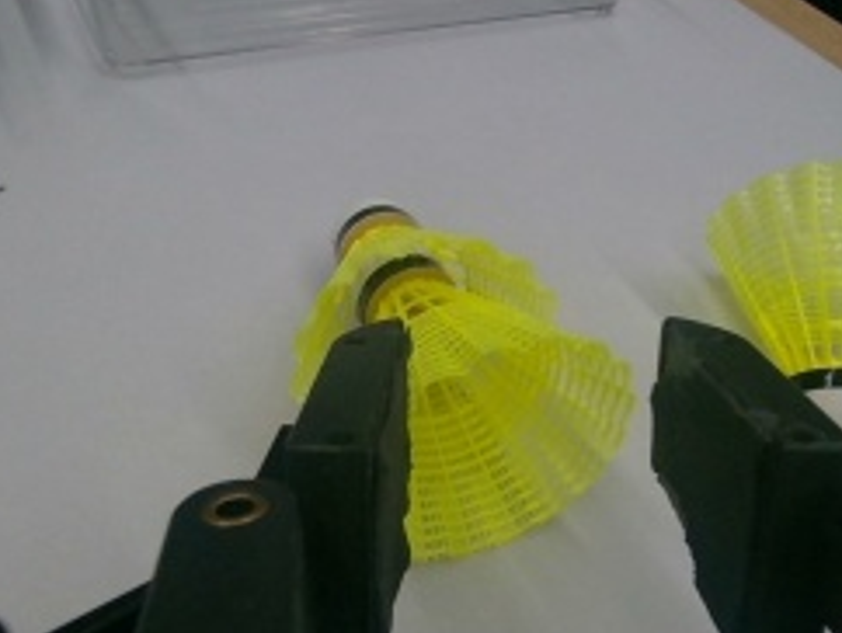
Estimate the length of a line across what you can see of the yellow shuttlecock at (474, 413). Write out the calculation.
True size ≈ 8.1 cm
Endpoints: (337, 271), (564, 506)
Apparent size = √((564 − 337)² + (506 − 271)²) = 327 px
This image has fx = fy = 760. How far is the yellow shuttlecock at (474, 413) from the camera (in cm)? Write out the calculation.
Distance from the camera = focal length × true size / apparent size = 760 × 8.1 / 327 = 18.8 cm
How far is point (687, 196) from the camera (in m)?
0.295
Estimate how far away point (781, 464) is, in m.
0.072
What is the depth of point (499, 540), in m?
0.183
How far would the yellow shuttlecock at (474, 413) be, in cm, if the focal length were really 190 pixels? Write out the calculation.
Distance from the camera = focal length × true size / apparent size = 190 × 8.1 / 327 = 4.7 cm
